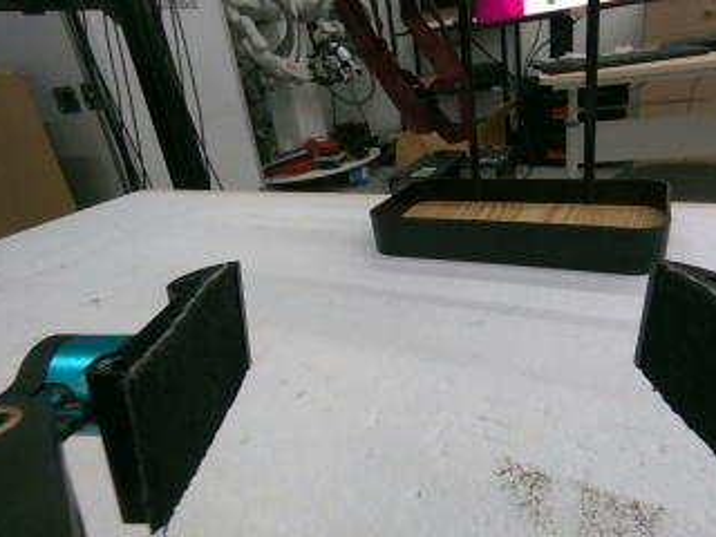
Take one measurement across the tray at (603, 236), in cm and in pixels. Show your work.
Actual size ≈ 18.6 cm
Edge pixels: (372, 225), (667, 225)
Size in the image = 667 - 372 = 295 px
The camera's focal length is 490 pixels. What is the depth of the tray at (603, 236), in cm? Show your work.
Distance from the camera = focal length × actual size / size in the image = 490 × 18.6 / 295 = 30.9 cm
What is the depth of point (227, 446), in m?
0.200
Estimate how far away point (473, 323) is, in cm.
26.2
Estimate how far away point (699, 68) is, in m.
1.242
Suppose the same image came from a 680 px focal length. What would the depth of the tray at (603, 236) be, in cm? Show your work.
Distance from the camera = focal length × actual size / size in the image = 680 × 18.6 / 295 = 42.9 cm
